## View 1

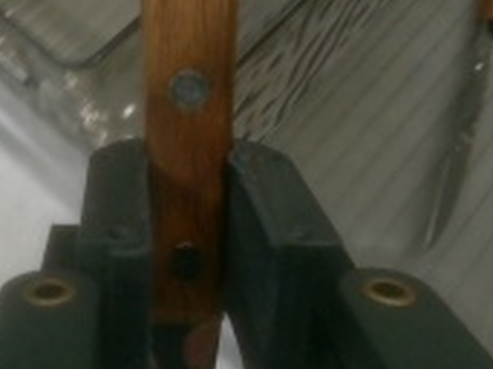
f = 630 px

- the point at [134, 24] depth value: 19.9 centimeters.
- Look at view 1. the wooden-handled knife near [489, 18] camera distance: 29.3 centimeters.
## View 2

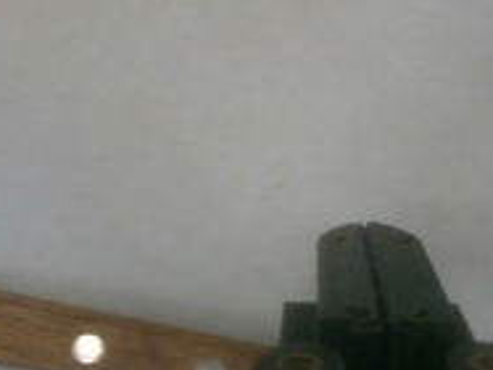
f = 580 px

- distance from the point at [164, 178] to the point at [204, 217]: 1.4 centimeters.
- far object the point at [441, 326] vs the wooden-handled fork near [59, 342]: The wooden-handled fork near [59, 342].
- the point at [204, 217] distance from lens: 13.3 centimeters.
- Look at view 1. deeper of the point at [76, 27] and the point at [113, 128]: The point at [76, 27].
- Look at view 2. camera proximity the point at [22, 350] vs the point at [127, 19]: The point at [22, 350].
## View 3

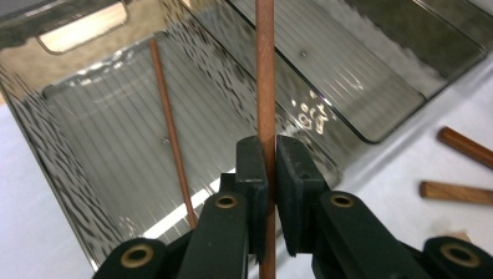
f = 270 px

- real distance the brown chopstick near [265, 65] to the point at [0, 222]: 26.8 centimeters.
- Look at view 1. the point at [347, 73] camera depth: 28.3 centimeters.
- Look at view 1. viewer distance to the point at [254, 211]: 7.8 centimeters.
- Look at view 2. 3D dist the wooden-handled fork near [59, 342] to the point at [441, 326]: 8.5 centimeters.
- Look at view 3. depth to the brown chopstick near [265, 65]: 9.2 centimeters.
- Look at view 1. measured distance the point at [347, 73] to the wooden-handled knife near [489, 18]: 6.7 centimeters.
